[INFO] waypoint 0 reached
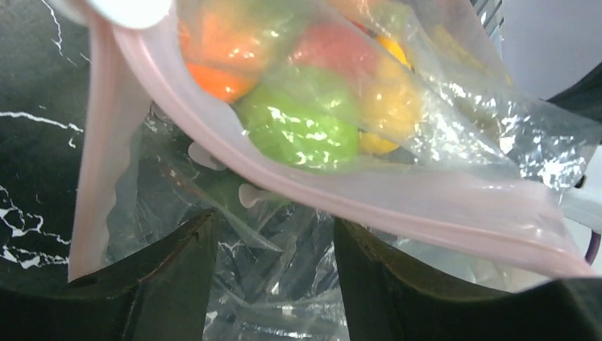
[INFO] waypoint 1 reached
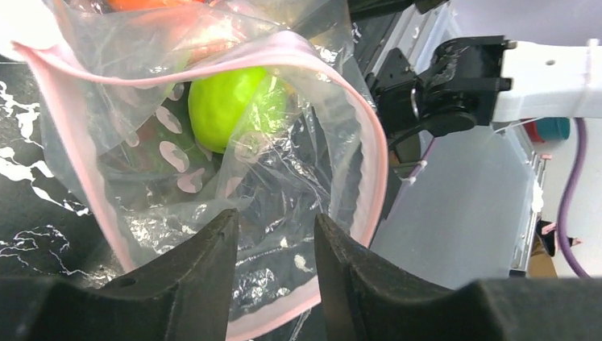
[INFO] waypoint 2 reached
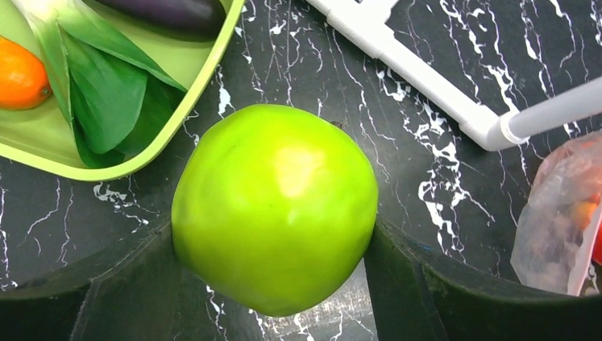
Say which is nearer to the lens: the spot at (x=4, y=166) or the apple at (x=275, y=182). The apple at (x=275, y=182) is closer to the camera.
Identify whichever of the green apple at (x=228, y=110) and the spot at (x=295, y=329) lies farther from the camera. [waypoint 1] I'd go with the spot at (x=295, y=329).
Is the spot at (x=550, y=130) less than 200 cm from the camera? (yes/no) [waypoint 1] no
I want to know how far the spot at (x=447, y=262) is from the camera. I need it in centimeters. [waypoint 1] Somewhere near 55.0 cm.
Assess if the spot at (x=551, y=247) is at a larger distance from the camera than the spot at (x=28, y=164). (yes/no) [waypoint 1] yes
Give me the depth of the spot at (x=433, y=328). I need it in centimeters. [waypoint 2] Estimated at 7.9 cm.
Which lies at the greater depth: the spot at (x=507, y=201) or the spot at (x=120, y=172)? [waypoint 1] That's the spot at (x=507, y=201).
